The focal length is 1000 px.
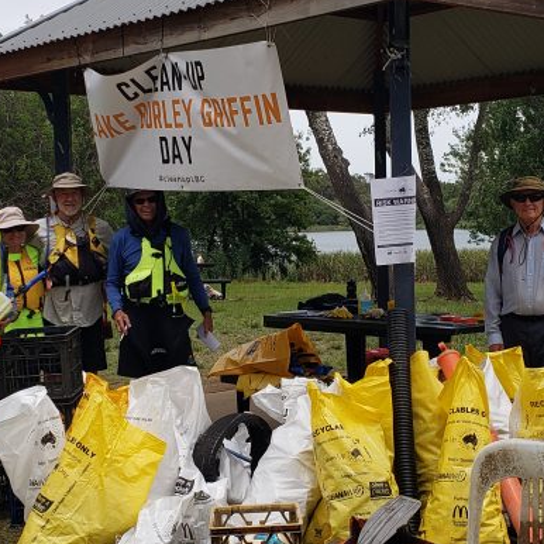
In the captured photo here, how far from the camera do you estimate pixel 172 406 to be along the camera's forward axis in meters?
5.34

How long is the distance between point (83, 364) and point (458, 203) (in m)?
16.5

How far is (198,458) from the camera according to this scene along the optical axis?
5226 mm

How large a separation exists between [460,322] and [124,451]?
3.11 metres

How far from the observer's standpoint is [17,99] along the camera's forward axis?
102ft

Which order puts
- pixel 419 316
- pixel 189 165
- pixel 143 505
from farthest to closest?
pixel 419 316 > pixel 189 165 > pixel 143 505

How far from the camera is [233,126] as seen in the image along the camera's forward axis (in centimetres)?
564

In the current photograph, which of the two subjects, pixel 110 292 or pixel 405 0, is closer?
pixel 405 0

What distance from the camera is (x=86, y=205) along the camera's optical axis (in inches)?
259

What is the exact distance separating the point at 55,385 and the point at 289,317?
2401 millimetres

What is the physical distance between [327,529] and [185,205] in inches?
1210

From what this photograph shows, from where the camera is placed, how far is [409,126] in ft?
16.8

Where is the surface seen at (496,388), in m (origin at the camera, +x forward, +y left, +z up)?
(5.00, -1.14, -0.59)

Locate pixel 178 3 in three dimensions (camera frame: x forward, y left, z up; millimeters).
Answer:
(5989, 562, 1616)

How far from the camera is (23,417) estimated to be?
5057 millimetres

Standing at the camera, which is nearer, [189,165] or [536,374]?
[536,374]

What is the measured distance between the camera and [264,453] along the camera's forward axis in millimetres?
5269

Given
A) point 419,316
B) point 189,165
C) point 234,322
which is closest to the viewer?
point 189,165

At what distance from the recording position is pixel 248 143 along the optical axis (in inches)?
220

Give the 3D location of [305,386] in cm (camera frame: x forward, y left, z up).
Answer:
(571, -19, -66)

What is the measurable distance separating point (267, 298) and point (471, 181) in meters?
5.24

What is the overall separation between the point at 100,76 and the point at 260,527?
3.42 metres

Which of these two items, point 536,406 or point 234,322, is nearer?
point 536,406
